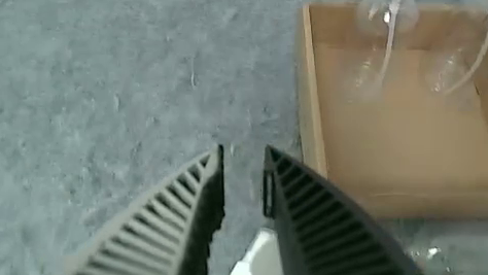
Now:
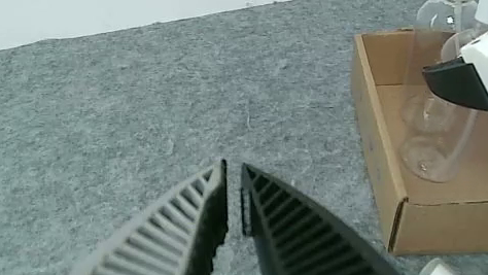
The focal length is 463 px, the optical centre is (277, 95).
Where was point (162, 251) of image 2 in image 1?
on the gripper
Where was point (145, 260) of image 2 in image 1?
on the gripper
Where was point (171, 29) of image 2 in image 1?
out of view
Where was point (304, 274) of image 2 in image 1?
on the gripper
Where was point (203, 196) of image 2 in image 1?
on the gripper
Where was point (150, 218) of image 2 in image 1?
on the gripper
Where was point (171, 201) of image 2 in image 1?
on the gripper
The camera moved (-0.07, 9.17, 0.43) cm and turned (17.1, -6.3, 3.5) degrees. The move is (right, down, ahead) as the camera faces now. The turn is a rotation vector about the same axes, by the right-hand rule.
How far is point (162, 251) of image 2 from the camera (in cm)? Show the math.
Match in image 1: it moves with the camera, so can't triangulate
Depth by eye ≈ 9.4 cm
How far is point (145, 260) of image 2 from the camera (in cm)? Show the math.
Match in image 1: it moves with the camera, so can't triangulate
Depth by eye ≈ 9.2 cm
